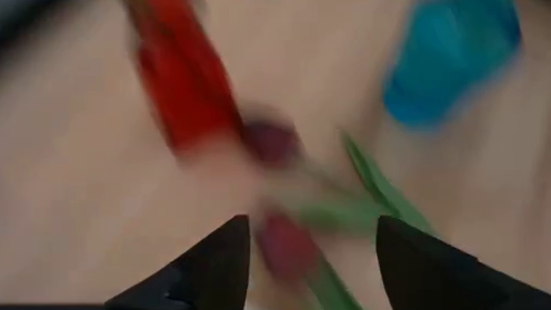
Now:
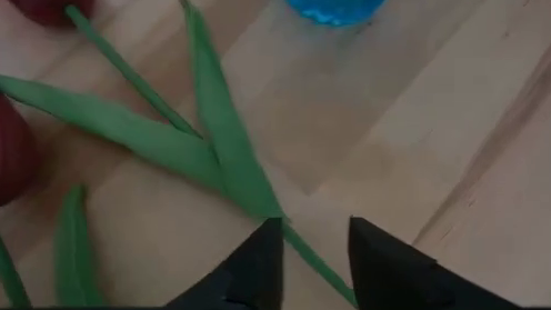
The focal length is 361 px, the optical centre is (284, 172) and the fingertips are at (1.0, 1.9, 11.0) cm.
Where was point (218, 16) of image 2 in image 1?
[362, 137]
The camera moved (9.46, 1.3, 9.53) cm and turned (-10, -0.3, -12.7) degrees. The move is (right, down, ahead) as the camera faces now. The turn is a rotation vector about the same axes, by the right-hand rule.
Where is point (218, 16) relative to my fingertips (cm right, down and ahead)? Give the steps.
Match in image 1: (362, 137)
Lens distortion: small
With the camera's turn undone = (362, 137) rotated by (10, 0.3, 12.7) degrees = (379, 91)
Shift in x = 379 - 218 = 161 px
Pixels from centre = 379 - 284 = 95 px
Depth = (focal length * move right - pixels from centre * move ahead) / shift = (361 * 9.46 - 95 * 9.53) / 161 = (3415.06 - 905.35) / 161 = 2509.71 / 161 = 15.6 cm
Right of the camera = (x - centre x) * depth / focal length = (218 - 284) * 15.6 / 361 = -2.9 cm
Down from the camera = (y - centre y) * depth / focal length = (16 - 172) * 15.6 / 361 = -6.7 cm
Offset = (right, down, depth) - fingertips = (-2.9, -6.7, 15.6) - (1.0, 1.9, 11.0) = (-3.9, -8.6, 4.6) cm
Is that point where the fingertips would close? no
